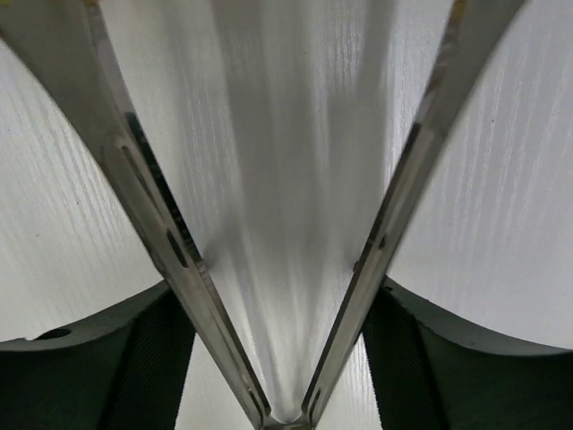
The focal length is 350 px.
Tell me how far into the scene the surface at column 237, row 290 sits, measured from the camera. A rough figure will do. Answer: About 16 cm
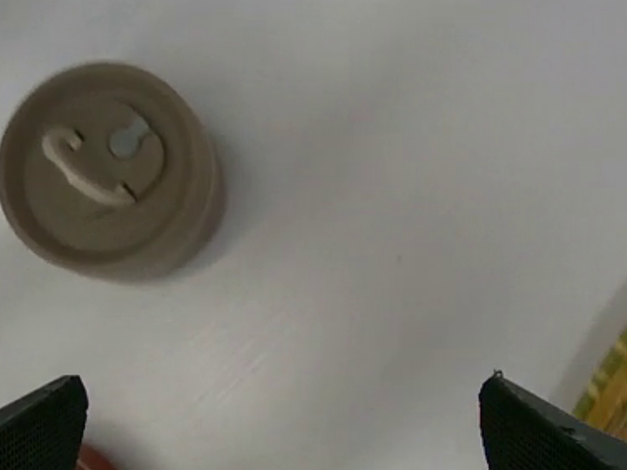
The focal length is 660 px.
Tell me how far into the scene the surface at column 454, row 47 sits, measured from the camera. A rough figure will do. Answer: About 41 cm
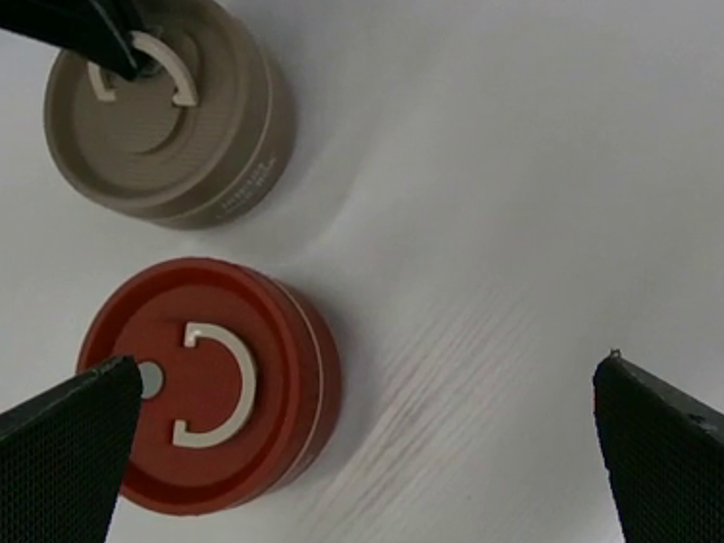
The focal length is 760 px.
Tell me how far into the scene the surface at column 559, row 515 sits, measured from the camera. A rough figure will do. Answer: About 34 cm
